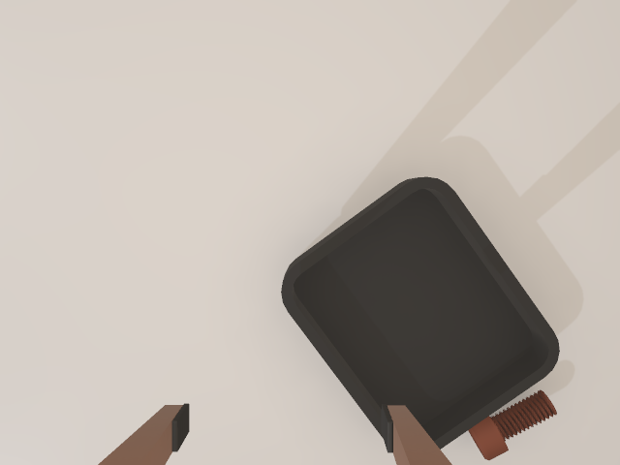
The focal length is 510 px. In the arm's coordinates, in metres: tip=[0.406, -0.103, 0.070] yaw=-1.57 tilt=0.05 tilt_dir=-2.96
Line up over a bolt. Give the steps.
Bolt: pixel (511, 423)
Spot straight below the gripper: (292, 353)
Gap right in the image ≈ 0.095 m
Gap up in the image ≈ -0.027 m
Image right, in the arm's axes = (cos(yaw), sin(yaw)) = (cos(-1.57), sin(-1.57)) = (0.001, -1.000)
Image up, in the arm's axes = (-sin(yaw), cos(yaw)) = (1.000, 0.001)
Move = gap right × image right + gap up × image up = 0.095 × (0.001, -1.000) + (-0.027) × (1.000, 0.001) = (-0.027, -0.095) m
New position = tip + move = (0.406, -0.103) + (-0.027, -0.095) = (0.379, -0.198) m
Length of the move = √((-0.027)² + (-0.095)²) = 0.099 m
Lined up before moving (within 0.02 m)? 0.099 ≥ 0.02, so no
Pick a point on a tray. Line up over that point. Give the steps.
Tray: pixel (419, 312)
Spot straight below the gripper: (292, 353)
Gap right in the image ≈ 0.057 m
Gap up in the image ≈ 0.020 m
Image right, in the arm's axes = (cos(yaw), sin(yaw)) = (cos(-1.57), sin(-1.57)) = (0.001, -1.000)
Image up, in the arm's axes = (-sin(yaw), cos(yaw)) = (1.000, 0.001)
Move = gap right × image right + gap up × image up = 0.057 × (0.001, -1.000) + 0.020 × (1.000, 0.001) = (0.020, -0.057) m
New position = tip + move = (0.406, -0.103) + (0.020, -0.057) = (0.426, -0.160) m
Length of the move = √(0.020² + (-0.057)²) = 0.060 m
Lined up before moving (within 0.02 m)? 0.060 ≥ 0.02, so no
